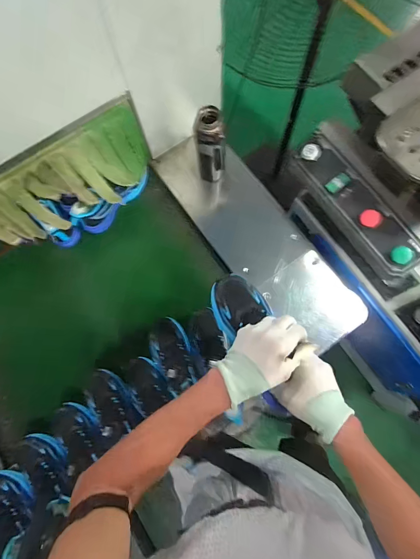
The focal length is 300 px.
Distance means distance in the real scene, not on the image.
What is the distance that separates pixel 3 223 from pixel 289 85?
3.659ft

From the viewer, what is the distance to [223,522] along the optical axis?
39.8cm

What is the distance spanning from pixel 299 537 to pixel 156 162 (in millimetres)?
973

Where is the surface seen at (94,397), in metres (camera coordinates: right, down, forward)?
(-0.296, 0.302, 0.755)

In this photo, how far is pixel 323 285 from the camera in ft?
2.792

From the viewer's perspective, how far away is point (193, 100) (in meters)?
0.869

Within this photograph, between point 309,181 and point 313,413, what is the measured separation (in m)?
0.620

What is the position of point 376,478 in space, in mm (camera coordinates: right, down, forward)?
(226, 270, 400)

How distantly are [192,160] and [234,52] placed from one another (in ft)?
1.270

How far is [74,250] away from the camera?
0.962m

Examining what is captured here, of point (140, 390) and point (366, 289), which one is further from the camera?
point (366, 289)

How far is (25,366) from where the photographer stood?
2.960 ft

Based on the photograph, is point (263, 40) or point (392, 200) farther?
point (263, 40)

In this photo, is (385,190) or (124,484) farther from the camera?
(385,190)

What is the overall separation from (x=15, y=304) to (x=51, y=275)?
13.6cm

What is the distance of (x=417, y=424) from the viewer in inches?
46.18

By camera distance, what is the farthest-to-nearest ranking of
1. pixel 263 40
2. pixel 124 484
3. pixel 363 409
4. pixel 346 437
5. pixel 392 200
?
1. pixel 363 409
2. pixel 263 40
3. pixel 392 200
4. pixel 346 437
5. pixel 124 484

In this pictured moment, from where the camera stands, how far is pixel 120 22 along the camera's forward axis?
581 millimetres

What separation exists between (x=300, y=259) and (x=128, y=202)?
1.889ft

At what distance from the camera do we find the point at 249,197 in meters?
0.916

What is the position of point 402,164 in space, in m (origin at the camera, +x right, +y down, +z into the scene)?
(0.438, -0.263, 0.673)

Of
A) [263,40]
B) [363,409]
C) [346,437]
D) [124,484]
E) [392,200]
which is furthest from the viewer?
[363,409]

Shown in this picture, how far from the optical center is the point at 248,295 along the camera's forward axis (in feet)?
1.752
